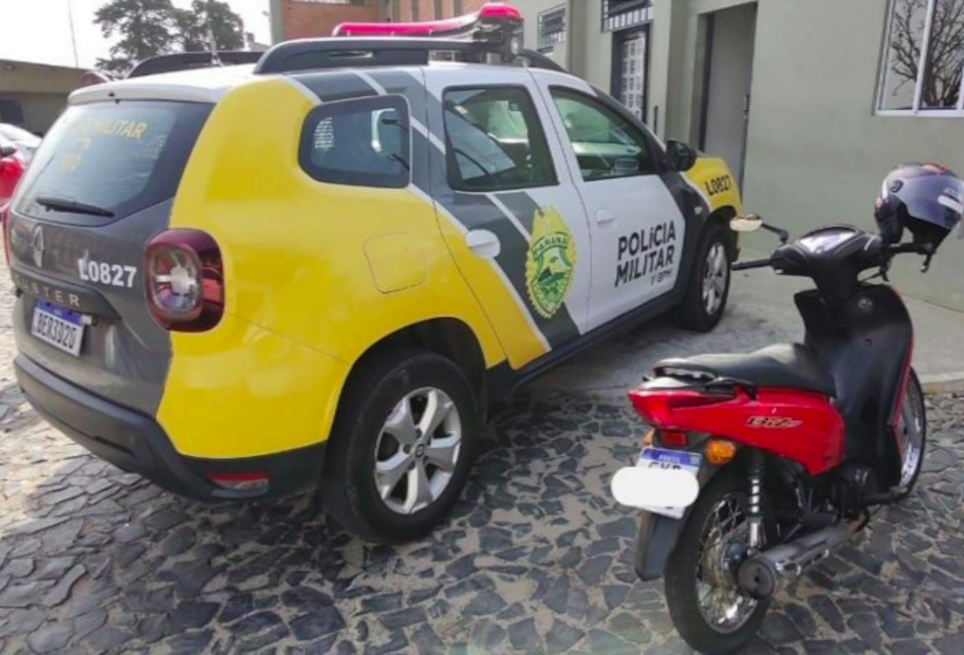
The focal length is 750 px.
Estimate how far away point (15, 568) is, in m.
2.86
